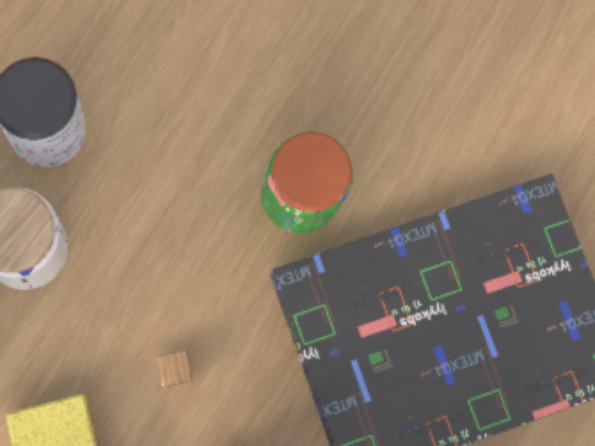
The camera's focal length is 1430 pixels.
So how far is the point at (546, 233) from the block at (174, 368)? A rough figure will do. ~0.33 meters
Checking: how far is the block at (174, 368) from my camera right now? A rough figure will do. ~1.17 meters
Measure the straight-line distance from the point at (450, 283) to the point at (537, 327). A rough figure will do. ~0.08 meters
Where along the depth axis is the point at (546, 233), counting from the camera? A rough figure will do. ~1.20 meters
